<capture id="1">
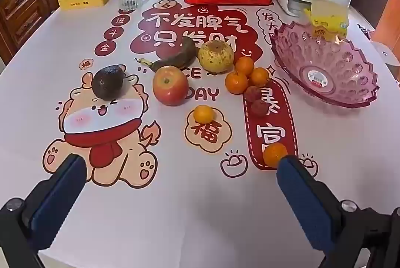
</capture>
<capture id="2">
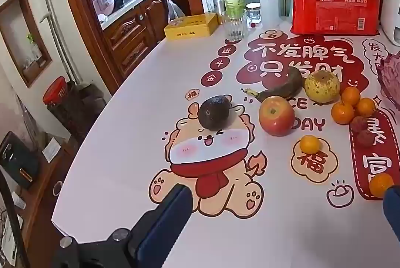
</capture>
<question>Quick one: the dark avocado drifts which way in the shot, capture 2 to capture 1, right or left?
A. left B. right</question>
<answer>A</answer>
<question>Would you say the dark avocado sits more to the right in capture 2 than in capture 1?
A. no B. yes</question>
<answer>B</answer>
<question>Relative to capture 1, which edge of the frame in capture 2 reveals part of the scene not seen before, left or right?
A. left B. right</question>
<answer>A</answer>
